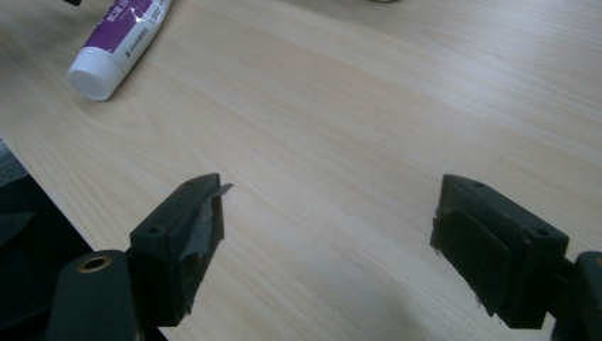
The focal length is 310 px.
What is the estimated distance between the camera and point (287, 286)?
0.457ft

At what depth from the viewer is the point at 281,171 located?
0.175m

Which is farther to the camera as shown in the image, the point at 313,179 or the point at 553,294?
the point at 313,179

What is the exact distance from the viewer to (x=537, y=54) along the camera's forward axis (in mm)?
213

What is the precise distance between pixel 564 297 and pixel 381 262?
83 mm

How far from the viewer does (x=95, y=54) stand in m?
0.207

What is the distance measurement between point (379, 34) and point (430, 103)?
80 mm

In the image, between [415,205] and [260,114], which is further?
[260,114]

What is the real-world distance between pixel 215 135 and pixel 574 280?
17.7cm

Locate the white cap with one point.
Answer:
(95, 77)

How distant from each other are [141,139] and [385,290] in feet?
0.556

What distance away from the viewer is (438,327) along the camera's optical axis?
12.5 centimetres

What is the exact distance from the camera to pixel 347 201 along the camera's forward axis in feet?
0.528

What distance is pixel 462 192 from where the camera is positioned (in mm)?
85

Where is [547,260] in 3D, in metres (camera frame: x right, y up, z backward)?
(0.052, -0.019, -0.064)

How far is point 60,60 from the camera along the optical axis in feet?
0.842

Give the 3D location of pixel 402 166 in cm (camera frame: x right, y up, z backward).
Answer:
(5.6, 0.2, -17.0)
